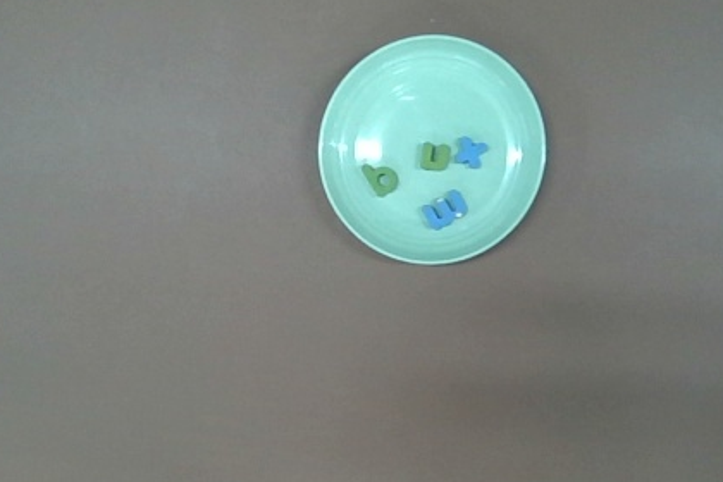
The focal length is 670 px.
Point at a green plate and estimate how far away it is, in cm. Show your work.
Pixel: (432, 133)
Opposite edges: (432, 37), (432, 264)
Size in the image = 264 - 37 = 227 px
Real size ≈ 19.9 cm
Distance = focal length * real size / size in the image = 670 * 19.9 / 227 = 58.7 cm
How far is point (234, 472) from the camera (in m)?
0.658
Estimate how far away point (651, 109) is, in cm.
59.9
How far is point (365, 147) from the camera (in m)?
0.608
